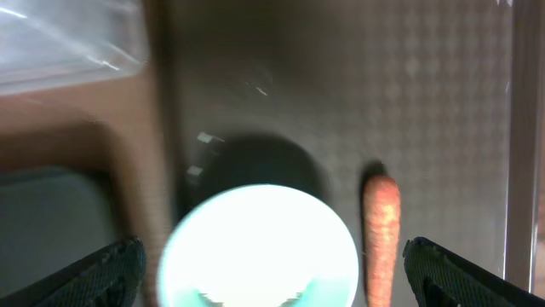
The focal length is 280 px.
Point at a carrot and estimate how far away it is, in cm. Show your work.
Pixel: (381, 190)
Edges: (365, 241), (398, 241)
Size in pixels = 398 - 365 = 33 px
True size ≈ 2.4 cm
Depth = focal length * true size / size in pixels = 280 * 2.4 / 33 = 20.4 cm
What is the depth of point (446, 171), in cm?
23.7
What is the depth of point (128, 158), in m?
0.195
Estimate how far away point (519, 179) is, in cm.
24.9
